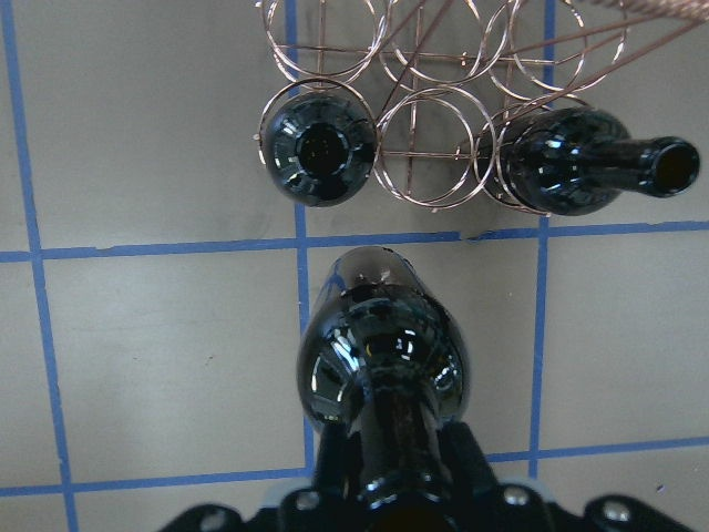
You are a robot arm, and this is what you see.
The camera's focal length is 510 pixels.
3D distance between pixel column 538, row 315 and pixel column 123, row 338	41.1cm
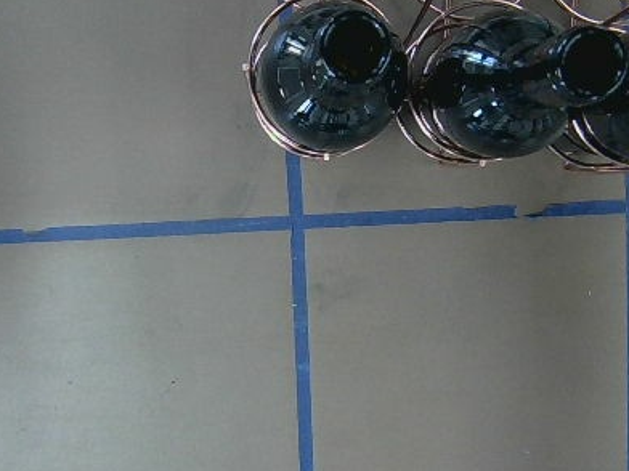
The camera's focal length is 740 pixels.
3D distance between pixel column 222, row 422 and pixel column 233, row 404	1.5cm
